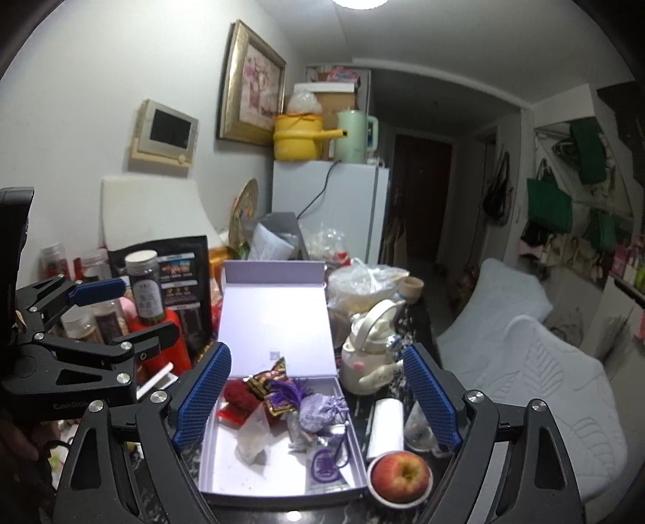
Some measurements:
Input: If you measured from the camera, would the spot at (326, 102) or the lilac drawstring pouch @ (324, 412) be closer?
Output: the lilac drawstring pouch @ (324, 412)
Input: If you measured from the camera, would the purple tassel @ (282, 388) or the apple @ (400, 473) be closer?
Output: the apple
Input: If you measured from the camera, would the red fuzzy ball @ (238, 395) or the purple-print packet @ (325, 469) be closer?
Output: the purple-print packet
Input: If you measured from the camera, would the spot at (356, 294) or the white roll @ (385, 423) be closer?
Output: the white roll @ (385, 423)
Input: If you measured from the camera, would the cream kettle-shaped bottle @ (369, 350) or the open lavender box @ (226, 468) be closer?
Output: the open lavender box
Input: If you measured from the camera, would the spot at (235, 431) or the spot at (273, 300) be closer?
Output: the spot at (235, 431)
